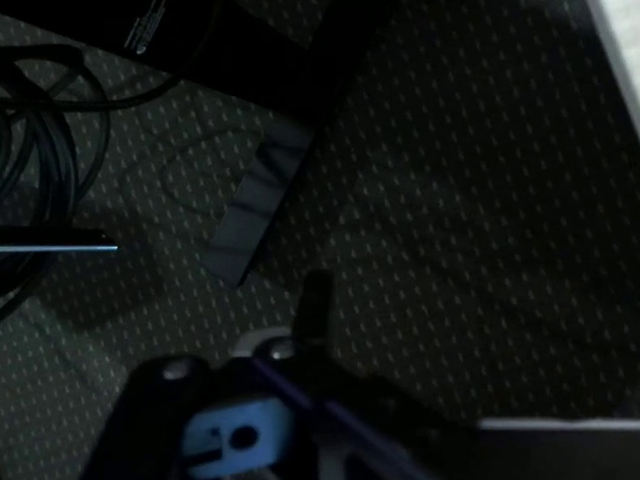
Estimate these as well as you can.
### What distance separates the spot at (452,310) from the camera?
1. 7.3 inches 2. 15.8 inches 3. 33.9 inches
3

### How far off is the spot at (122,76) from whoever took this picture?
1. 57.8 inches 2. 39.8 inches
2

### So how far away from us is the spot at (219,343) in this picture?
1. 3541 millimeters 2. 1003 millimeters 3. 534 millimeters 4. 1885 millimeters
2

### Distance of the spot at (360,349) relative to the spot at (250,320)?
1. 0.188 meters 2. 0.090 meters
1

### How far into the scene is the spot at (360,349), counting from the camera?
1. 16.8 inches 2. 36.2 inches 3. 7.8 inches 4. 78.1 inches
2

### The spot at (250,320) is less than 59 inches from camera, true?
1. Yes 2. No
1

